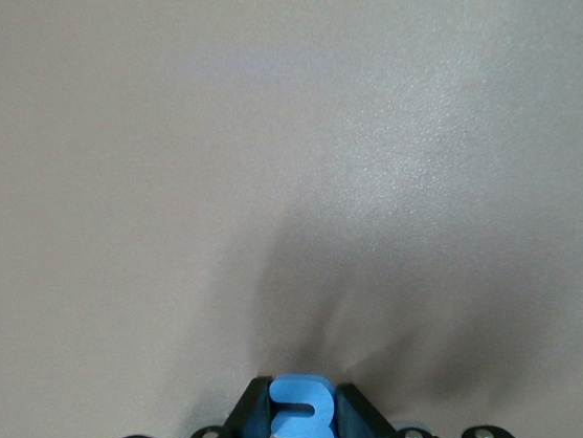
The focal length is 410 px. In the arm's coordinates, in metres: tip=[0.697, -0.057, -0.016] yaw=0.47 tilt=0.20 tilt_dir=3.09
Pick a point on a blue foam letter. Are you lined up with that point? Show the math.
Blue foam letter: at (301, 429)
Where the gripper would land: (305, 400)
Offset right in the image ≈ 0.003 m
Offset up in the image ≈ -0.003 m
Image right, in the arm's axes = (cos(yaw), sin(yaw)) = (cos(0.47), sin(0.47)) = (0.892, 0.453)
Image up, in the arm's axes = (-sin(yaw), cos(yaw)) = (-0.453, 0.892)
Move = offset right · image right + offset up · image up = 0.003 · (0.892, 0.453) + (-0.003) · (-0.453, 0.892) = (0.004, -0.001) m
Target = tip + move = (0.697, -0.057) + (0.004, -0.001) = (0.701, -0.058) m
Length of the move = √(0.004² + (-0.001)²) = 0.004 m
Lined up (within 0.02 m)? 0.004 < 0.02, so yes
